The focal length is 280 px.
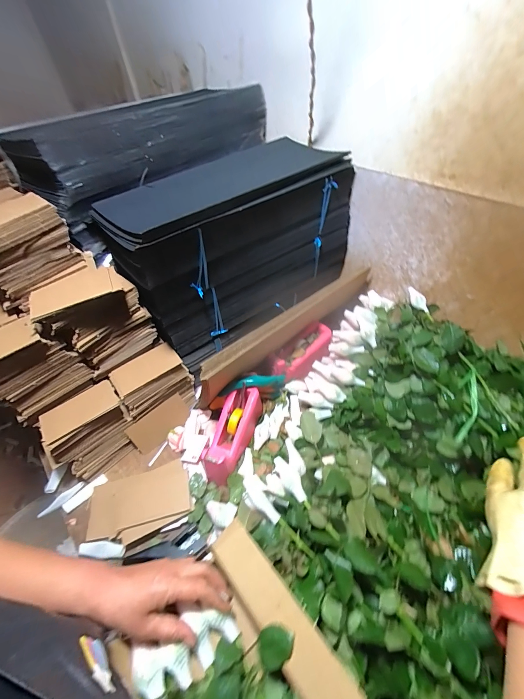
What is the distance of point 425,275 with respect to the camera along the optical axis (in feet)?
2.330

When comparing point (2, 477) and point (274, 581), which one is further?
point (2, 477)

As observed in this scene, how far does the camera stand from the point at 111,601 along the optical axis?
341 mm

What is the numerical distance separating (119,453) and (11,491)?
150.0 cm

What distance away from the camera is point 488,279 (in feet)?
1.982

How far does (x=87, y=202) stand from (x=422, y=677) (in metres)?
0.929

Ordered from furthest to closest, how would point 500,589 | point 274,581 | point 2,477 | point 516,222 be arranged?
1. point 2,477
2. point 516,222
3. point 274,581
4. point 500,589

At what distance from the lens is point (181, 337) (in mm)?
651

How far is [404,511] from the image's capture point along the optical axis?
0.517m

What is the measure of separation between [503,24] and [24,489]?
2.420 meters

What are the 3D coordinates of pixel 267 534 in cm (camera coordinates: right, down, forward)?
(0.8, 29.8, 45.9)

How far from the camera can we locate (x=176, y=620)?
13.94 inches

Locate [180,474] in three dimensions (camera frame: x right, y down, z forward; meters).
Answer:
(-0.173, 0.267, 0.608)

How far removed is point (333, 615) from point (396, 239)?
0.746 meters

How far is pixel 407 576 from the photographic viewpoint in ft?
1.308

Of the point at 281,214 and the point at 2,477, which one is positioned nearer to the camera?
the point at 281,214

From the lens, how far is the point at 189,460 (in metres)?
0.632

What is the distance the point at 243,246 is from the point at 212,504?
510mm

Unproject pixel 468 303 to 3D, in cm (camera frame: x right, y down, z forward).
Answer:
(47.9, -10.6, 66.1)

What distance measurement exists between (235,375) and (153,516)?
320mm

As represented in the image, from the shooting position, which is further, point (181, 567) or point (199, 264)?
point (199, 264)

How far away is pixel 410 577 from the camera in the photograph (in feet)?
1.299

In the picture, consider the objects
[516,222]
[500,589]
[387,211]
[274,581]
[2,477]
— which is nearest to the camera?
[500,589]
